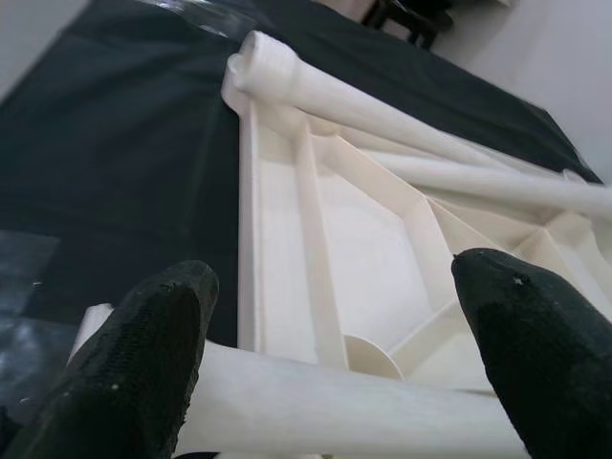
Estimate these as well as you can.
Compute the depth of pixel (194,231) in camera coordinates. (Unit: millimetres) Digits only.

283

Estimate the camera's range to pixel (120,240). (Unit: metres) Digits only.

0.257

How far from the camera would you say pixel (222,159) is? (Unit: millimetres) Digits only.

338

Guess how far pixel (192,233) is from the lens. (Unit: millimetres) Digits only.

282

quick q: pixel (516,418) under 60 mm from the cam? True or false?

false

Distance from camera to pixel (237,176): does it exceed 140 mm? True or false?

true

